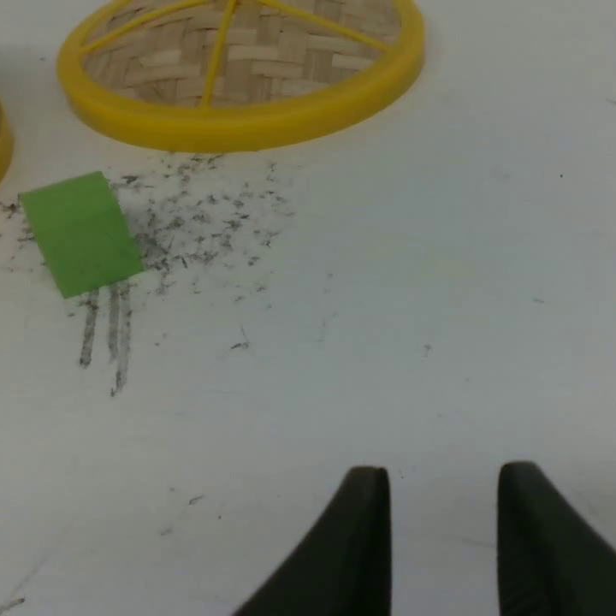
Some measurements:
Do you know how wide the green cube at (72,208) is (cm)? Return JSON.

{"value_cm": 3.3}

